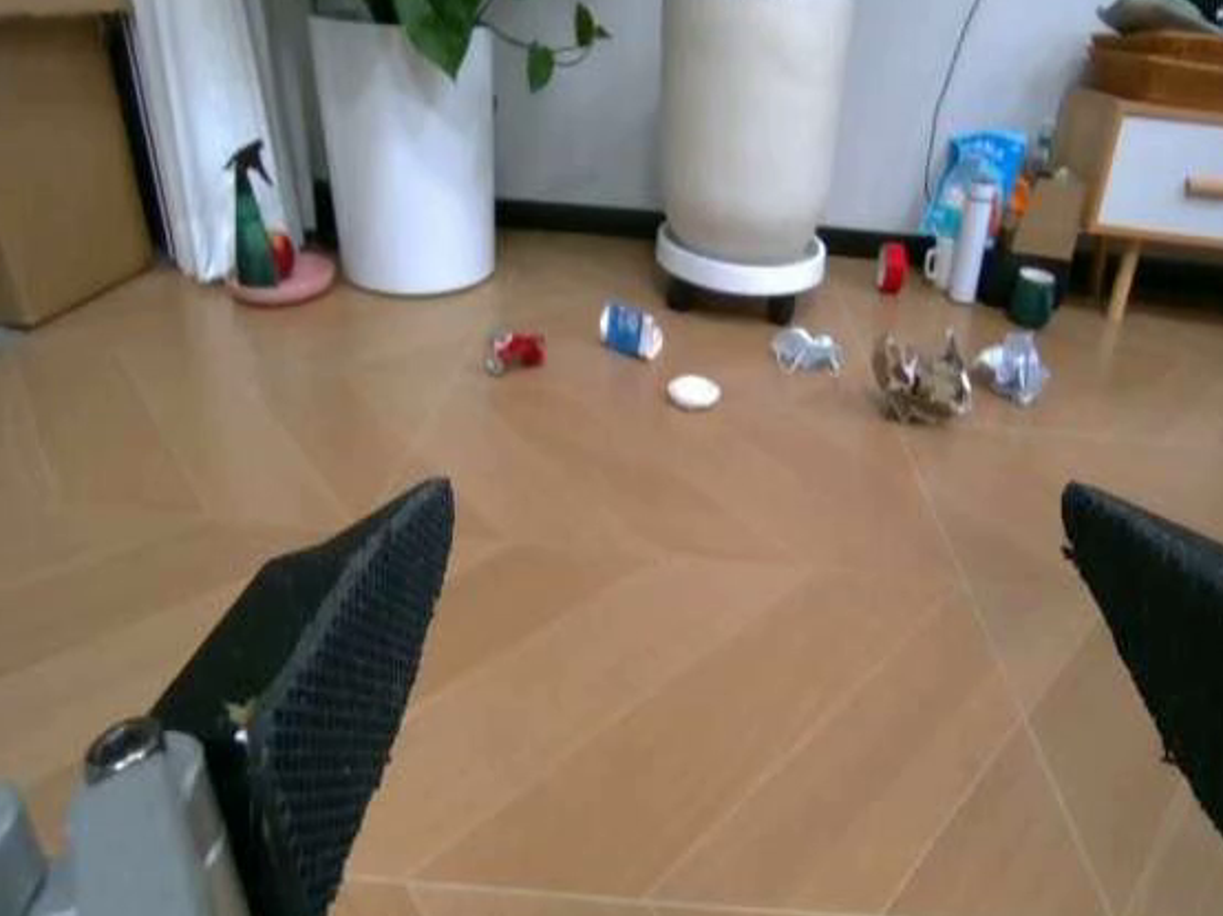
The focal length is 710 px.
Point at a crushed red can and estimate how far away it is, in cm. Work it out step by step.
Pixel: (508, 349)
Endpoints: (488, 353), (544, 353)
Size in the image = 544 - 488 = 56 px
Actual size ~ 10.5 cm
Depth = focal length * actual size / size in the image = 710 * 10.5 / 56 = 133.1 cm
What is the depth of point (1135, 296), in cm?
198.7
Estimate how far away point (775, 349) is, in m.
1.48
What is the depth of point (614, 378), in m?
1.36
